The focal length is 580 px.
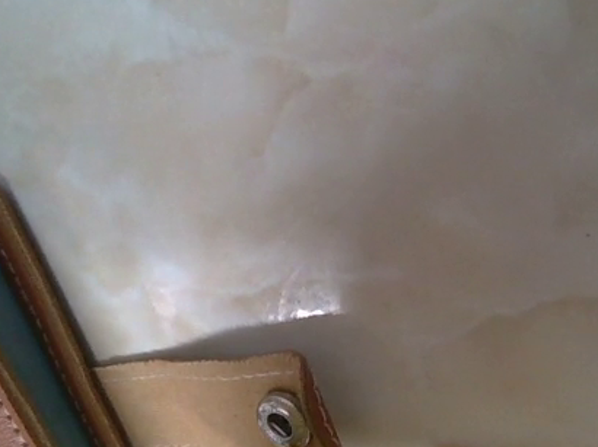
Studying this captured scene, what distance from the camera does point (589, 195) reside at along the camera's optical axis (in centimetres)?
6.5

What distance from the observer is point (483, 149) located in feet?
0.230

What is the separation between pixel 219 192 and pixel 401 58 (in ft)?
0.117

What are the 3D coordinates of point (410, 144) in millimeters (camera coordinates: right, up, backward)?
(15, 10, -74)

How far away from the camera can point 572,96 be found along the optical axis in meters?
0.063

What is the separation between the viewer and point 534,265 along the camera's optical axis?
7.1 cm

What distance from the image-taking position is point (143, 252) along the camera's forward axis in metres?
0.103

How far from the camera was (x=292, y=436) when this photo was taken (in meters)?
0.091

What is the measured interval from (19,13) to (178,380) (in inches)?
2.63

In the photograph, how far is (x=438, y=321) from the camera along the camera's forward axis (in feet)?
0.263

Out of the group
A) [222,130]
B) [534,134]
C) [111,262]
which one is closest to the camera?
[534,134]

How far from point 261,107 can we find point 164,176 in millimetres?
22

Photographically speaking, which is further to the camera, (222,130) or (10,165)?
(10,165)

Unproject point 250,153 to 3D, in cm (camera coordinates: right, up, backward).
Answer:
(-0.7, 1.0, -8.7)

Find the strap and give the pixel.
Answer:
(196, 405)

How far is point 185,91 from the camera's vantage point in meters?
0.089

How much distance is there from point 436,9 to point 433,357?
47mm

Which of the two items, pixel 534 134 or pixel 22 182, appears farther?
pixel 22 182
